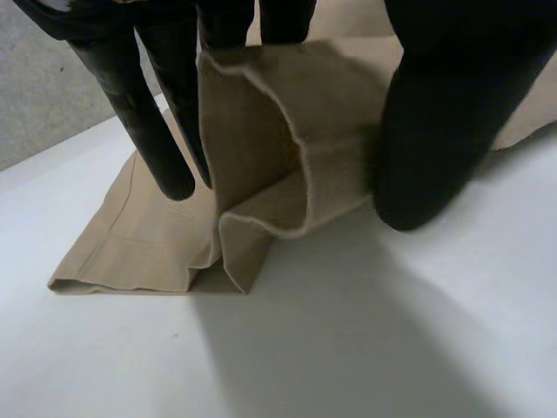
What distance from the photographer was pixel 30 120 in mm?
567

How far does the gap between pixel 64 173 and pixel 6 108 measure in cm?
17.4

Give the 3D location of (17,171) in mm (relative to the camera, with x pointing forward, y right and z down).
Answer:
(543, -420, -66)

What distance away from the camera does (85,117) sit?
597mm

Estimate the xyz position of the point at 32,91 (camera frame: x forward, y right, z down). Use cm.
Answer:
(55.2, -40.2, -19.6)

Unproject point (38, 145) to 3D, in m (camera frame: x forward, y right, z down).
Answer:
(0.586, -0.416, -0.114)

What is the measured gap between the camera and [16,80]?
1.765 feet

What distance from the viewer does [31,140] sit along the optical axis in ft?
1.904

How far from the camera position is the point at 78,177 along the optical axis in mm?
483

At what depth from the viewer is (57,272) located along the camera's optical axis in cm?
34.0

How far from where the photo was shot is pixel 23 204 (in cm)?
46.2

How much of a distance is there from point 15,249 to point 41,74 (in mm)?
317

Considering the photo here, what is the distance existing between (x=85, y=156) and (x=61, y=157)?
52 mm

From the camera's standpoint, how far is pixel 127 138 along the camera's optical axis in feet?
1.753

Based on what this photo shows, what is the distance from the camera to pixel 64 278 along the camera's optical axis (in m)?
0.331

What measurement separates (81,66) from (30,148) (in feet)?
0.547
